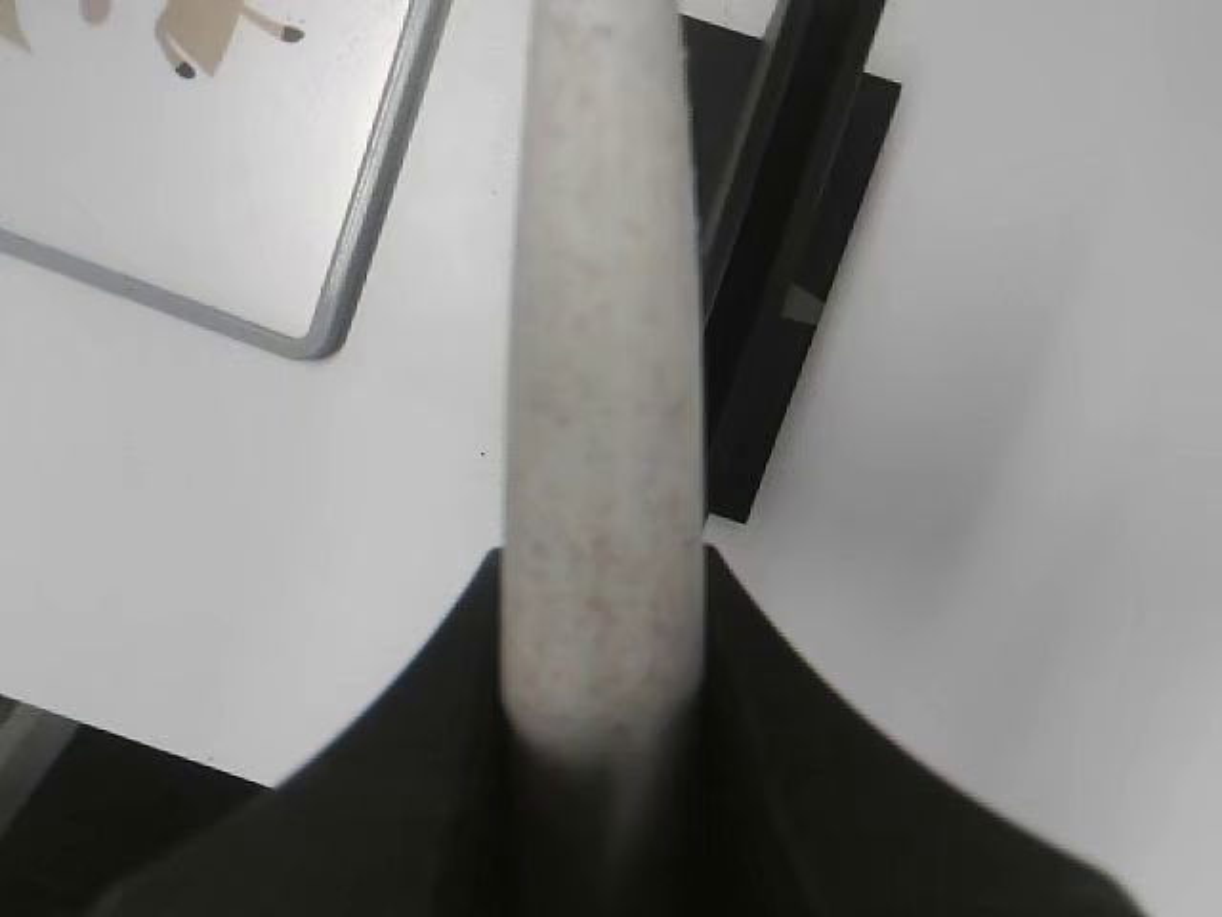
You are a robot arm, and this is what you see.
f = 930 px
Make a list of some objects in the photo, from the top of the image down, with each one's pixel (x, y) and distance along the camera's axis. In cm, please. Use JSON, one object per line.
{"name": "black rectangular object", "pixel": [808, 144], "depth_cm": 19.8}
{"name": "white tray with grey rim", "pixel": [226, 167], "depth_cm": 32.3}

